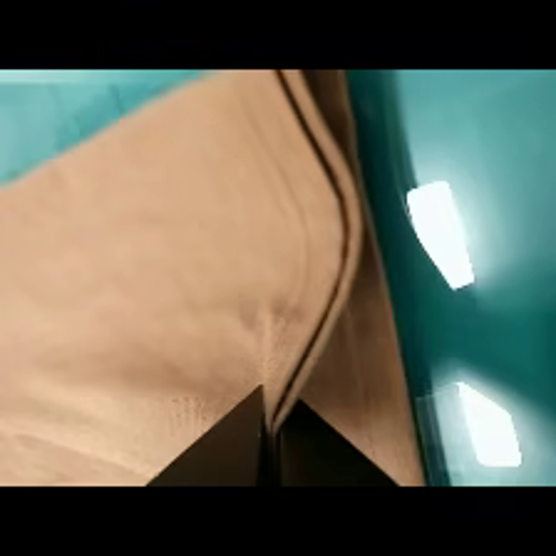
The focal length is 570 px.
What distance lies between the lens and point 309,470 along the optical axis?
0.133 metres

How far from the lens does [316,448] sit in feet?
0.474

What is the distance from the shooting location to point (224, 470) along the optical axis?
0.133 meters

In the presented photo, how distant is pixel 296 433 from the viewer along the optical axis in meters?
0.155

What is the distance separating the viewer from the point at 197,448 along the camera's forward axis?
144 mm

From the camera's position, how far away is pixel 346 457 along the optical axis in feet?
0.453

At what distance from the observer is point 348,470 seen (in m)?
0.132

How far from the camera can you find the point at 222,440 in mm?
149
